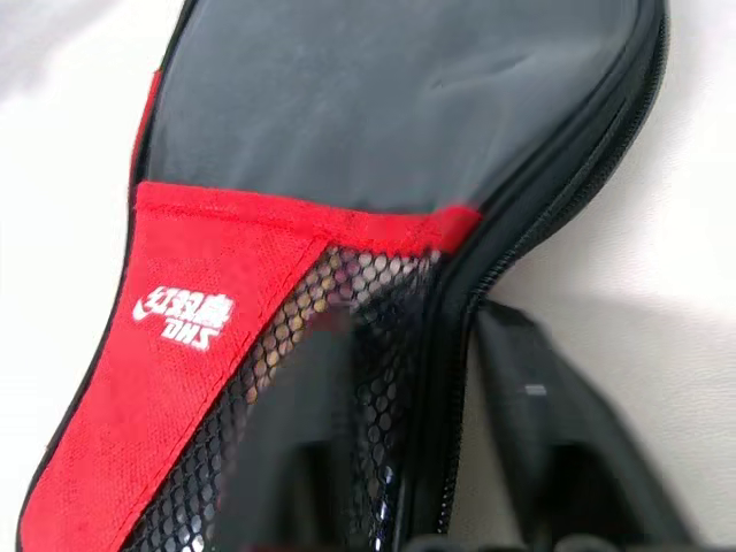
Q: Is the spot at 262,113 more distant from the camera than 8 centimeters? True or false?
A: True.
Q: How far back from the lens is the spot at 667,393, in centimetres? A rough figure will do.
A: Looks like 9 centimeters.
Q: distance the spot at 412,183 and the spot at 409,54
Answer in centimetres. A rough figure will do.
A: The distance is about 4 centimeters.
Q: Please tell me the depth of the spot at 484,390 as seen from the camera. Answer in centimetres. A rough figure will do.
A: It's 8 centimeters away.
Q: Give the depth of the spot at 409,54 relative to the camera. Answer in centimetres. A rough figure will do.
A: The camera is 13 centimeters from the spot at 409,54.
